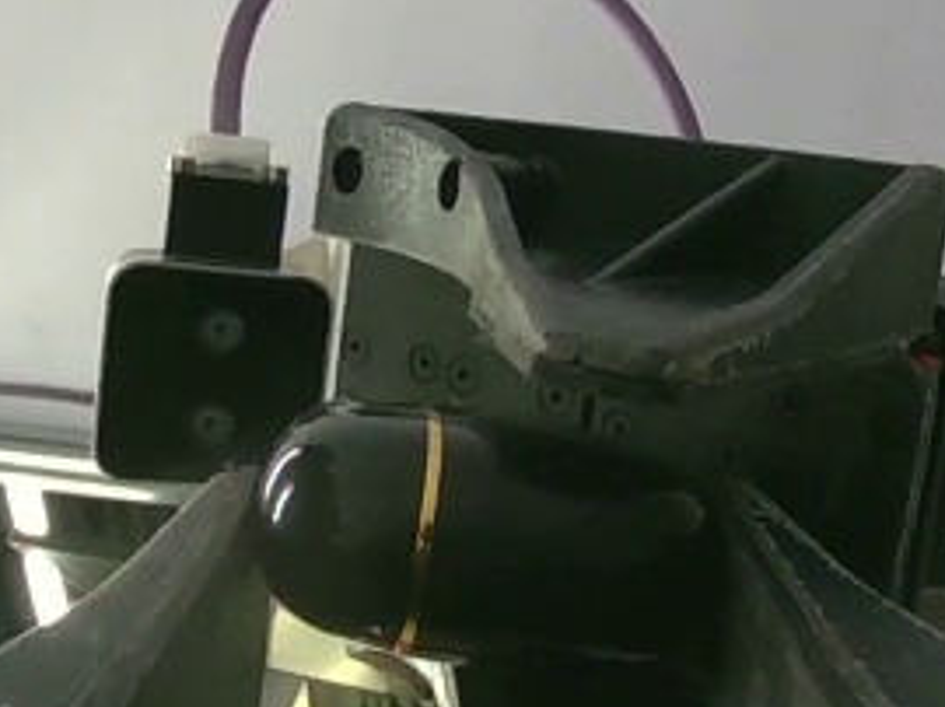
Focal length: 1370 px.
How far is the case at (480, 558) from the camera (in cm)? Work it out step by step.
Physical size ≈ 2.2 cm
Endpoints: (462, 661), (504, 427)
Size in pixels = √((504 − 462)² + (661 − 427)²) = 238 px
Distance from the camera = focal length × physical size ÷ size in pixels = 1370 × 2.2 ÷ 238 = 12.7 cm
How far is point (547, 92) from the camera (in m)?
0.728
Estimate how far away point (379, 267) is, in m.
0.234
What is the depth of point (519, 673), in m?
0.136
